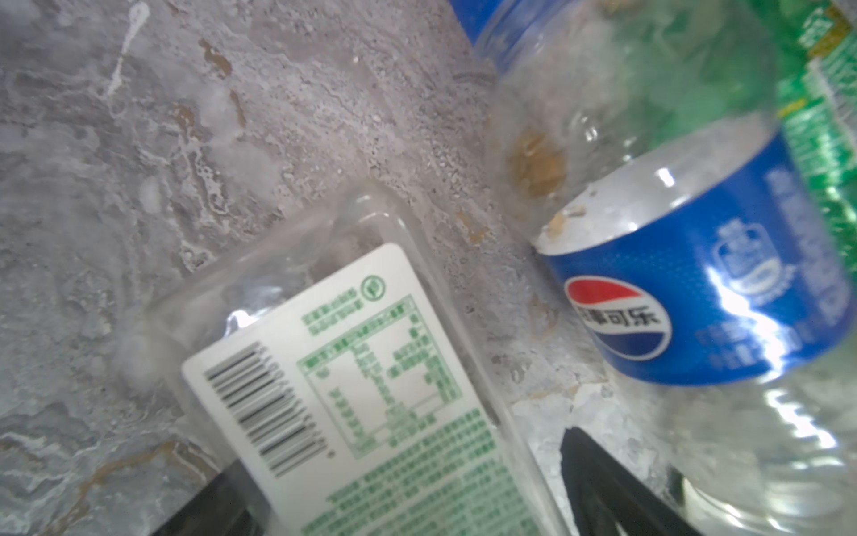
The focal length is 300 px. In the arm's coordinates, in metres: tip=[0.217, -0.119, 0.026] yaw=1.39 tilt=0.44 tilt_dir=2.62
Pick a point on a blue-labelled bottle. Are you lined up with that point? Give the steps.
Blue-labelled bottle: pixel (650, 188)
Going straight down, the gripper lands at: (409, 419)
Gap right in the image ~ 0.044 m
Gap up in the image ~ 0.070 m
Image right, in the arm's axes = (cos(yaw), sin(yaw)) = (cos(1.39), sin(1.39)) = (0.180, 0.984)
Image up, in the arm's axes = (-sin(yaw), cos(yaw)) = (-0.984, 0.180)
Move = gap right * image right + gap up * image up = 0.044 * (0.180, 0.984) + 0.070 * (-0.984, 0.180) = (-0.061, 0.056) m
Goal = tip + move = (0.217, -0.119) + (-0.061, 0.056) = (0.156, -0.063) m
Distance to move = sqrt((-0.061)**2 + 0.056**2) = 0.083 m
Lined up (within 0.02 m)? 0.083 >= 0.02, so no
